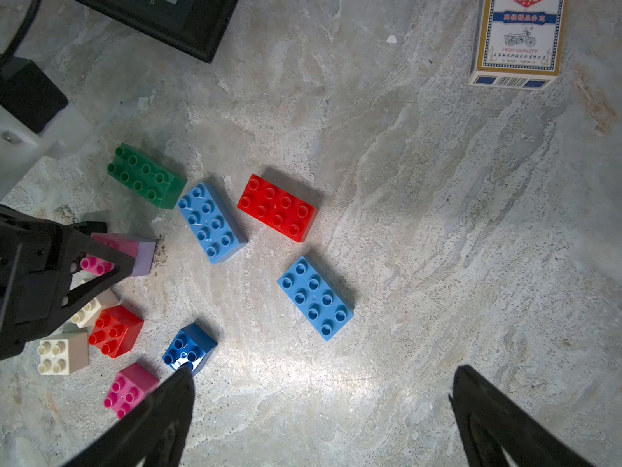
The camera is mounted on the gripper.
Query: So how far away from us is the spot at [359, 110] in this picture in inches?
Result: 9
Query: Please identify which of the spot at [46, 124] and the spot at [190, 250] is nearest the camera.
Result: spot at [46, 124]
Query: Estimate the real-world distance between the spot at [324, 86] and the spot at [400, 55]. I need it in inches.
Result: 3
